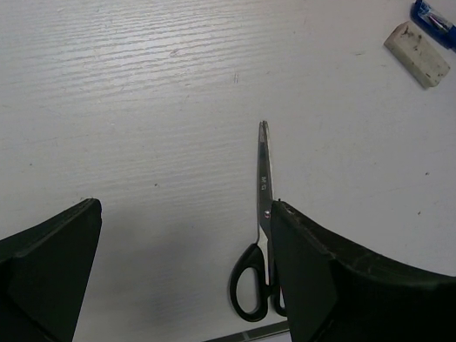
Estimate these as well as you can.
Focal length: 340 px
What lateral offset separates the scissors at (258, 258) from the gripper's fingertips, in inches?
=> Roughly 2.1in to the right.
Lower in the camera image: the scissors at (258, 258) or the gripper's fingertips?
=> The scissors at (258, 258) is lower in the camera image.
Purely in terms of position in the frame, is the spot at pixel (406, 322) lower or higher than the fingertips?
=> In the frame, the spot at pixel (406, 322) appears lower than the fingertips.
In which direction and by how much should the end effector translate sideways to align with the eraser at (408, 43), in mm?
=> Roughly 169mm to the right.
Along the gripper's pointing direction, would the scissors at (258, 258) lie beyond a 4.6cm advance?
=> no
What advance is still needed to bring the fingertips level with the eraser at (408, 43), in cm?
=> Still 16.1cm.
